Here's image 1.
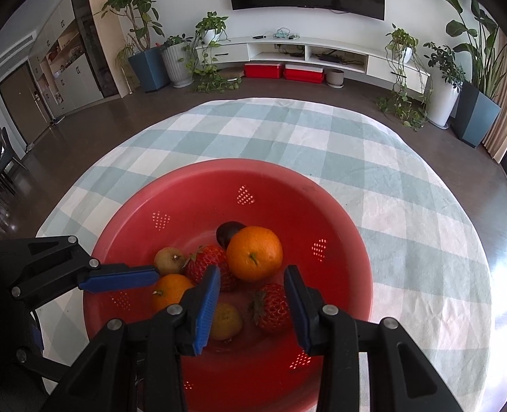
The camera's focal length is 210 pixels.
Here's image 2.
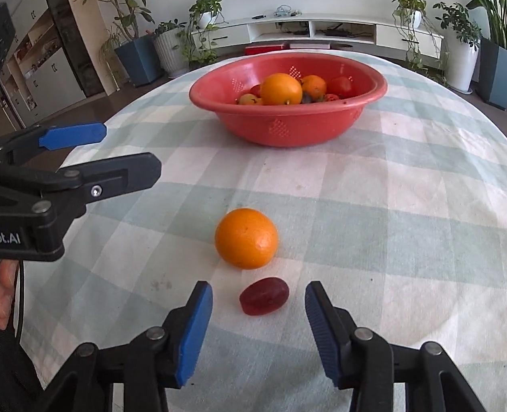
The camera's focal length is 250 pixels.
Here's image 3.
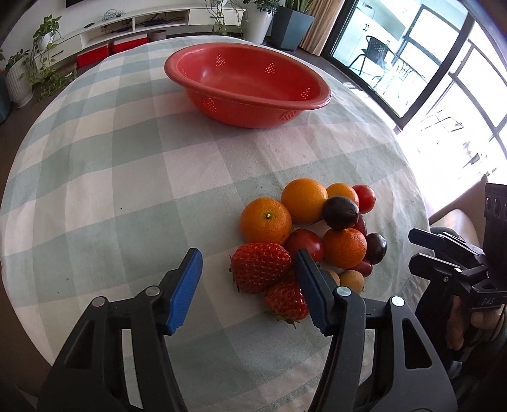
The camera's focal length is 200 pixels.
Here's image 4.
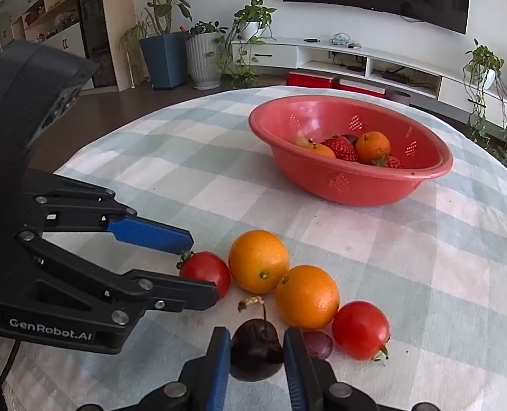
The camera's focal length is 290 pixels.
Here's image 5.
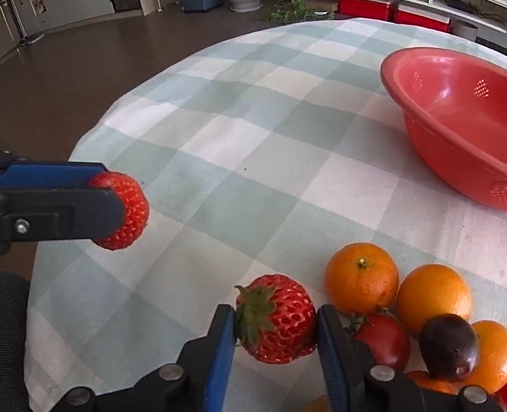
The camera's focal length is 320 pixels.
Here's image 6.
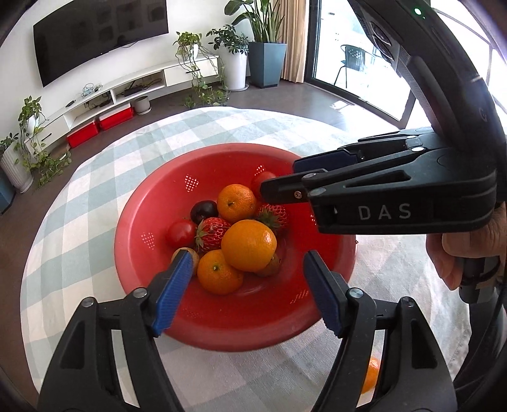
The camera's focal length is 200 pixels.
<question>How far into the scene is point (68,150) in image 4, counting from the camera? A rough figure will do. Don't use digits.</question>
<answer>one hundred seventy-three centimetres</answer>
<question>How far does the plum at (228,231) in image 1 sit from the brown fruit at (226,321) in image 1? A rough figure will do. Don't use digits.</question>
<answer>seven centimetres</answer>
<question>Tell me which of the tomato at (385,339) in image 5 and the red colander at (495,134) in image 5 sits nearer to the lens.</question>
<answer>the tomato</answer>
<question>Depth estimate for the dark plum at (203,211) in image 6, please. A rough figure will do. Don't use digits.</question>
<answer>nineteen centimetres</answer>
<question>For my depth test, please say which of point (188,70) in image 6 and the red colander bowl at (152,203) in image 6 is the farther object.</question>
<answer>point (188,70) in image 6</answer>
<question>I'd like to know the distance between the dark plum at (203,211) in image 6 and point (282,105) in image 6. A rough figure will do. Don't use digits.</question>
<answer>one hundred seventy centimetres</answer>
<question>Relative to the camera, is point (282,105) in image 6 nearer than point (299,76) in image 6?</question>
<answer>yes</answer>
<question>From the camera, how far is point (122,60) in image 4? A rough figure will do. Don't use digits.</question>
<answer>two hundred sixty-one centimetres</answer>
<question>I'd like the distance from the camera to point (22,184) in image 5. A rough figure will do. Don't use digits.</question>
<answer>twelve centimetres</answer>
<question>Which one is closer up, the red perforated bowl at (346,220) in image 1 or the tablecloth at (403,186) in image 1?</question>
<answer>the red perforated bowl</answer>
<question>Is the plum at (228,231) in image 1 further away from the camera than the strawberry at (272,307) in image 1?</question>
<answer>yes</answer>
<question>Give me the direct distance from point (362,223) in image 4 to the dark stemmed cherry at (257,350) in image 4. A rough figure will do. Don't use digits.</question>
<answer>sixteen centimetres</answer>
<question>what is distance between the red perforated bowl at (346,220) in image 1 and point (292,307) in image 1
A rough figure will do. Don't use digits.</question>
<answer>seven centimetres</answer>
